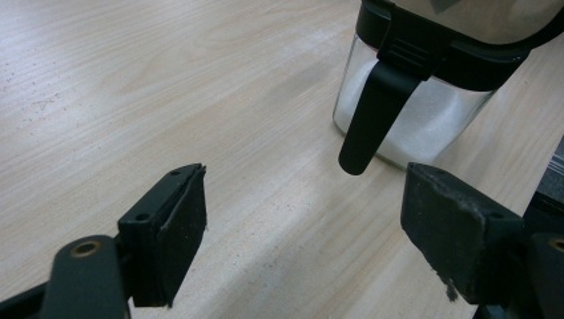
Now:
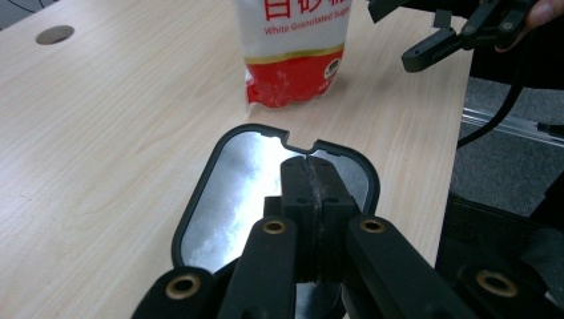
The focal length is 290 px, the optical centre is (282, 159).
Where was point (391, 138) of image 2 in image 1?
hidden
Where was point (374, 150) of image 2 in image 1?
hidden
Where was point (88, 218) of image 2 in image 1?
[214, 46]
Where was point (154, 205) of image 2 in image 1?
[274, 52]
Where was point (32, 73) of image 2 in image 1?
out of view
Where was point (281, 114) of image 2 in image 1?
hidden
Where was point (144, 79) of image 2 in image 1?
out of view
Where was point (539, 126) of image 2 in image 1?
out of view
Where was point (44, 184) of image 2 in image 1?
[179, 16]
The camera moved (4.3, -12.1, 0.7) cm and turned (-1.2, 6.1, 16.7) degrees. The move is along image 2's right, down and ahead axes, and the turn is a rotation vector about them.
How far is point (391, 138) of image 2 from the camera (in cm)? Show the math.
Match in image 1: hidden, so can't triangulate
Depth ≈ 26.5 cm
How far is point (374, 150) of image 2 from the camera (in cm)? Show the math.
Match in image 1: hidden, so can't triangulate
Depth ≈ 25.7 cm
